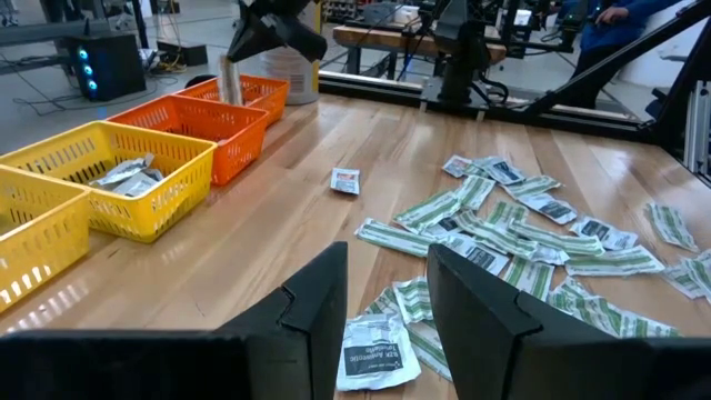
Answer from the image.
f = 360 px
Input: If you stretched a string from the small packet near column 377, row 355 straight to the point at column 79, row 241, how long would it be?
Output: 247 mm.
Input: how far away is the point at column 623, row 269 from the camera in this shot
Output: 331 mm.
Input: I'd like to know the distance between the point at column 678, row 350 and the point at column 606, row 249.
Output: 386 mm.
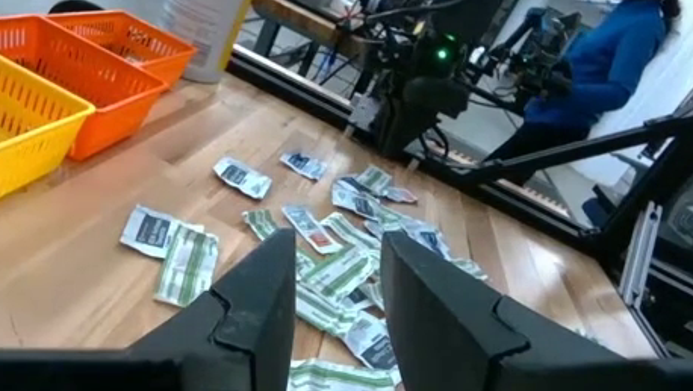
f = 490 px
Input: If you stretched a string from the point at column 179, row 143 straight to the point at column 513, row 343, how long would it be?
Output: 470 mm.
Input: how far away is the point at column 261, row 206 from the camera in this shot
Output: 454 mm.
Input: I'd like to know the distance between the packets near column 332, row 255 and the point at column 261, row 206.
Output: 81 mm.
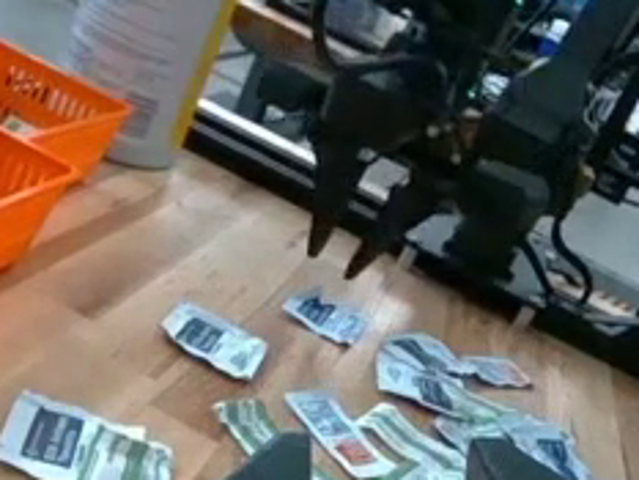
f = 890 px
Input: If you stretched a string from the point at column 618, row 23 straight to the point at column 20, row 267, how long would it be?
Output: 468 mm.
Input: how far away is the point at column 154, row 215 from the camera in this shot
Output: 618 mm.
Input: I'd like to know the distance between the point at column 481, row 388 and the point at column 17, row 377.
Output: 314 mm.
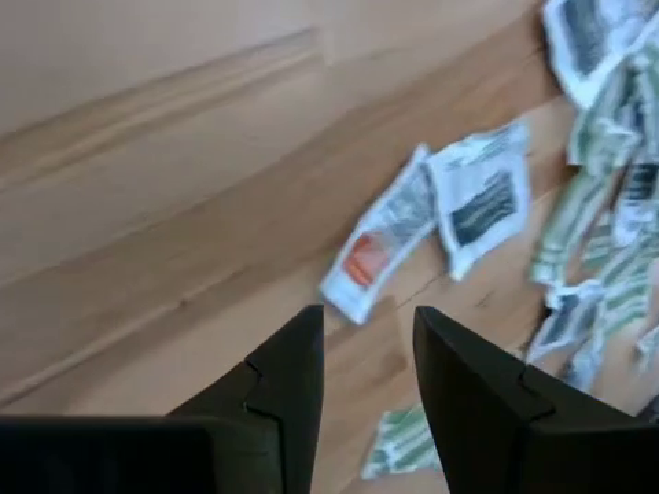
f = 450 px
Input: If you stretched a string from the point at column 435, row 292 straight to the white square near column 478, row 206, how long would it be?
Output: 40 mm.
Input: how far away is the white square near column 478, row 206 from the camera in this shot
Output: 182 mm.
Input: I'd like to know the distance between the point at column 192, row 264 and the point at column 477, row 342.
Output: 79 mm.
